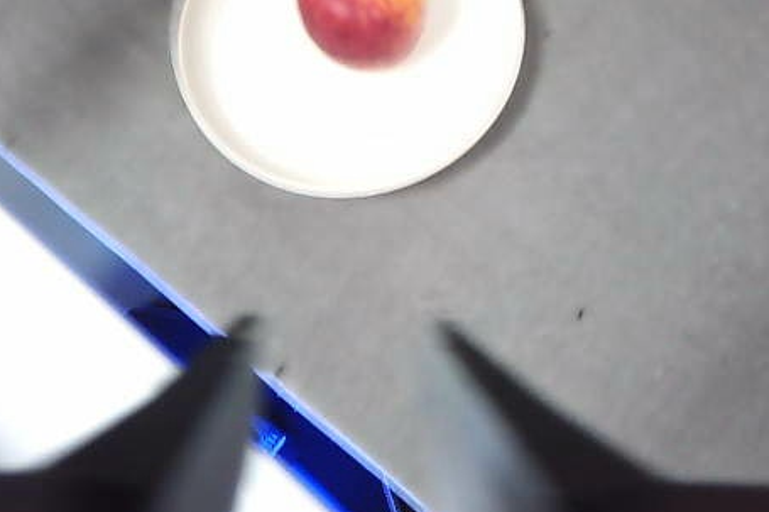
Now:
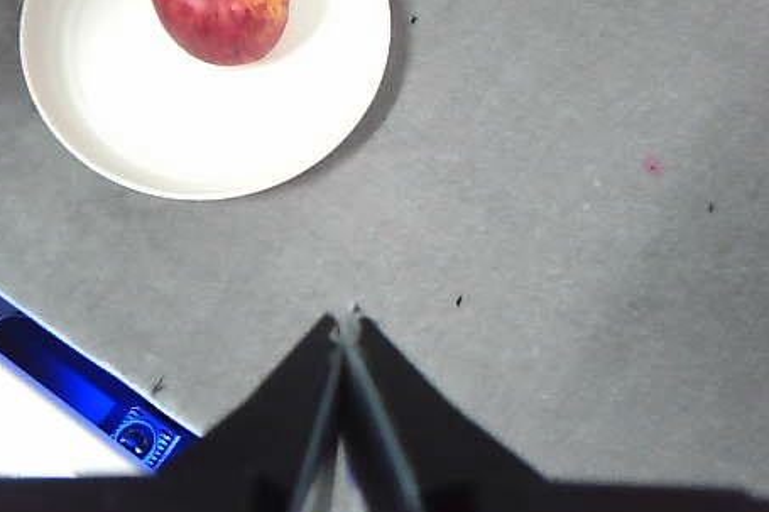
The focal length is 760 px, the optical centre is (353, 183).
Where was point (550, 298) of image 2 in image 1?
[676, 318]
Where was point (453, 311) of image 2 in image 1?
[574, 324]
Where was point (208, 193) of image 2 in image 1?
[338, 190]
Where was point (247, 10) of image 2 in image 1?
[386, 18]
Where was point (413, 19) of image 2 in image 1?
[546, 32]
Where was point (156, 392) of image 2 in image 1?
[278, 375]
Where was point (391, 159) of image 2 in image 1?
[517, 169]
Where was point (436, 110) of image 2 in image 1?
[566, 123]
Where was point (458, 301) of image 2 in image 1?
[579, 314]
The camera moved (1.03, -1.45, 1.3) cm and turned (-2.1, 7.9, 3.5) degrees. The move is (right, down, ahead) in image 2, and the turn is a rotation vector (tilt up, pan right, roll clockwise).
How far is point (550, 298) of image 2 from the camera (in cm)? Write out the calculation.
Same point in image 1: (676, 318)
Lens distortion: small
Without the rotation = (676, 318) rotated by (2.1, -7.9, -3.5) degrees = (563, 268)
Disparity in y = 268 - 298 = -30 px
Pixels from centre = 268 - 183 = 85 px
Depth = (focal length · move down - pixels from centre · move ahead) / disparity = (760 · (-1.45) - 85 · 1.3) / (-30) = (-1102 - 110.5) / (-30) = -1212.5 / (-30) = 40.4 cm
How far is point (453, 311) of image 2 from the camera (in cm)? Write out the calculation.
Same point in image 1: (574, 324)
Lens distortion: small
Without the rotation = (574, 324) rotated by (2.1, -7.9, -3.5) degrees = (470, 281)
Disparity in y = 281 - 311 = -30 px
Pixels from centre = 281 - 183 = 98 px
Depth = (focal length · move down - pixels from centre · move ahead) / disparity = (760 · (-1.45) - 98 · 1.3) / (-30) = (-1102 - 127.4) / (-30) = -1229.4 / (-30) = 41.0 cm
